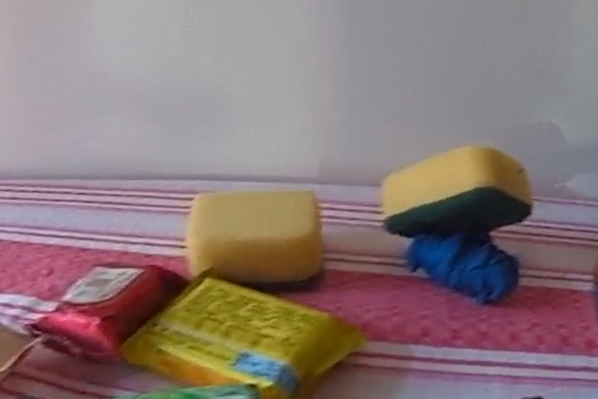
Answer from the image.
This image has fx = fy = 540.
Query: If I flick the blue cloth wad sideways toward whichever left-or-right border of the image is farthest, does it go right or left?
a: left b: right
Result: a
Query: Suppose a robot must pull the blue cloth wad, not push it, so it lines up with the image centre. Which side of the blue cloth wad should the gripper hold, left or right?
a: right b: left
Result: b
